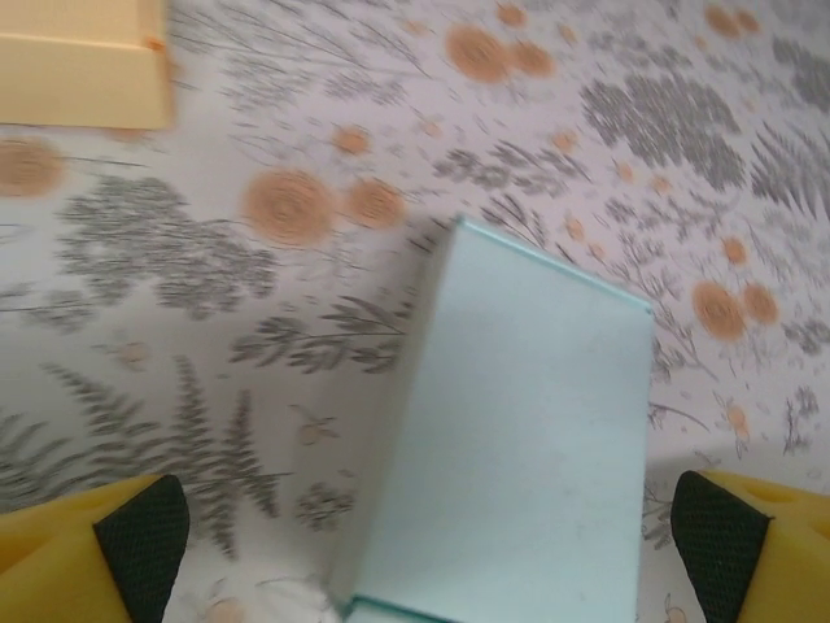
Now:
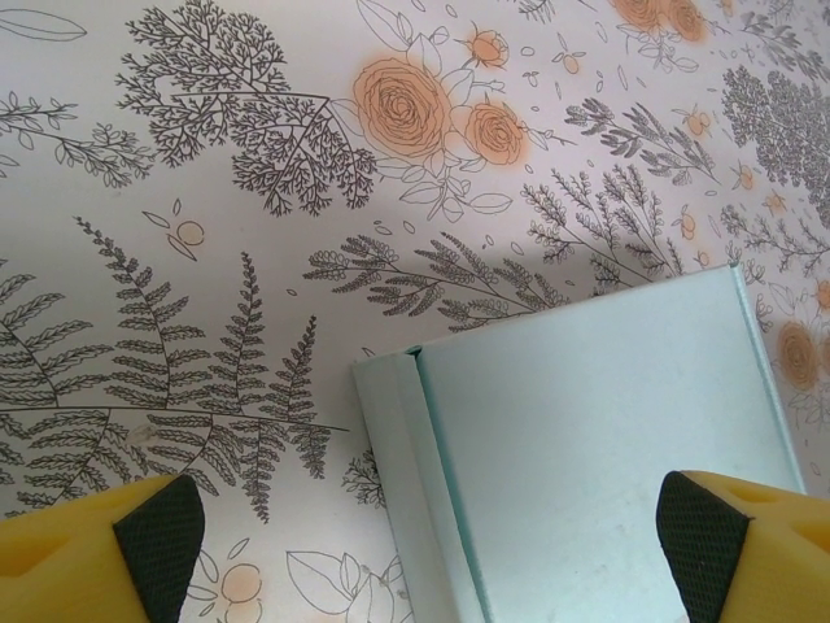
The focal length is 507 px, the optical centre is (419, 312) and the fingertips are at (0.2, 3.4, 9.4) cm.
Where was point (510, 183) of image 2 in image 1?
[394, 240]
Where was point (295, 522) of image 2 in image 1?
[261, 558]
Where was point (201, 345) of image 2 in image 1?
[158, 435]
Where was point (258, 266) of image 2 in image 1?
[193, 363]
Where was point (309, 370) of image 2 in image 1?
[248, 434]
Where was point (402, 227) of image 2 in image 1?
[306, 301]
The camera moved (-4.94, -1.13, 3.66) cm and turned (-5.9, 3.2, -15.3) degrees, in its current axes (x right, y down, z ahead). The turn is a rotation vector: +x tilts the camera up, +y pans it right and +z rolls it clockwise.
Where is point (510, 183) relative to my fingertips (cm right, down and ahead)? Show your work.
Match in image 1: (394, 240)
Lens distortion: small
Corrected for the turn = (394, 240) rotated by (5.9, -3.2, 15.3) degrees = (392, 178)
Disparity in x = 392 - 510 = -118 px
Pixels from centre = 392 - 419 = -27 px
Depth = (focal length * move right - pixels from centre * move ahead) / disparity = (507 * (-4.94) - (-27) * 3.66) / (-118) = (-2504.58 - (-98.82)) / (-118) = -2405.76 / (-118) = 20.4 cm
Right of the camera = (x - centre x) * depth / focal length = (510 - 419) * 20.4 / 507 = 3.7 cm
Down from the camera = (y - centre y) * depth / focal length = (183 - 312) * 20.4 / 507 = -5.2 cm
Offset = (right, down, depth) - fingertips = (3.7, -5.2, 20.4) - (0.2, 3.4, 9.4) = (3.5, -8.6, 11.0) cm
If I closed now, would that point be between the fingertips? no
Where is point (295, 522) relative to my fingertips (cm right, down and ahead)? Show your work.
Match in image 1: (261, 558)
Lens distortion: small
Corrected for the turn = (261, 558) rotated by (5.9, -3.2, 15.3) degrees = (184, 449)
Disparity in x = 184 - 295 = -111 px
Pixels from centre = 184 - 419 = -235 px
Depth = (focal length * move right - pixels from centre * move ahead) / disparity = (507 * (-4.94) - (-235) * 3.66) / (-111) = (-2504.58 - (-860.1)) / (-111) = -1644.48 / (-111) = 14.8 cm
Right of the camera = (x - centre x) * depth / focal length = (295 - 419) * 14.8 / 507 = -3.6 cm
Down from the camera = (y - centre y) * depth / focal length = (522 - 312) * 14.8 / 507 = 6.1 cm
Offset = (right, down, depth) - fingertips = (-3.6, 6.1, 14.8) - (0.2, 3.4, 9.4) = (-3.8, 2.7, 5.4) cm
If I closed now, would that point be between the fingertips? no
